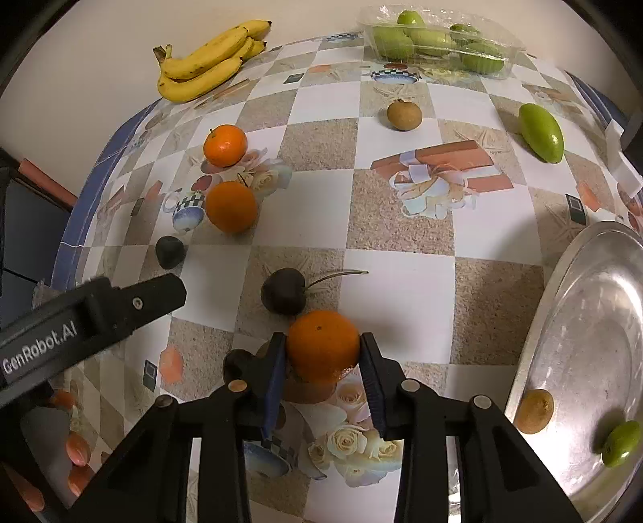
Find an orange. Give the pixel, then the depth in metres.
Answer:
[322,345], 0.107 metres

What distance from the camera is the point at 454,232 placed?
133 mm

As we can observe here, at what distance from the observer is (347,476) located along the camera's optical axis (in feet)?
0.362

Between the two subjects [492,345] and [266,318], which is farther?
[266,318]

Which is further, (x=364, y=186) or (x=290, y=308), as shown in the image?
(x=364, y=186)

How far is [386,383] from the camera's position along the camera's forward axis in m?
0.078

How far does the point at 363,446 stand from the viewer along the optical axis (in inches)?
4.50

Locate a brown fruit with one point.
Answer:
[534, 411]

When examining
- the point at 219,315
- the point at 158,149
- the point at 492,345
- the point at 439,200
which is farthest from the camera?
the point at 158,149

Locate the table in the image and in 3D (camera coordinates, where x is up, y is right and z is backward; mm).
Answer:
(402, 281), at (-3, 46, -135)

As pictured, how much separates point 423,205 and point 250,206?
114 millimetres

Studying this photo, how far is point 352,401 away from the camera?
124 millimetres

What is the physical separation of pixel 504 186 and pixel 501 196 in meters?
0.011

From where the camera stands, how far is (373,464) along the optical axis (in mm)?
109

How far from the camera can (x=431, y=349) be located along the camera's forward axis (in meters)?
0.121

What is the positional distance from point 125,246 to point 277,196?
205 millimetres

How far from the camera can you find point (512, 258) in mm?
118

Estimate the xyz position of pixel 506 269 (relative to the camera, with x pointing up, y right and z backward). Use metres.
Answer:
(0.004, 0.113, -0.118)

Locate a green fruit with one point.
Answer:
(622, 443)

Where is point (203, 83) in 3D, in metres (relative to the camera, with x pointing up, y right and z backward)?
(0.301, -0.182, -0.264)

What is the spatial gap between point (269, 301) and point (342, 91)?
0.210 m
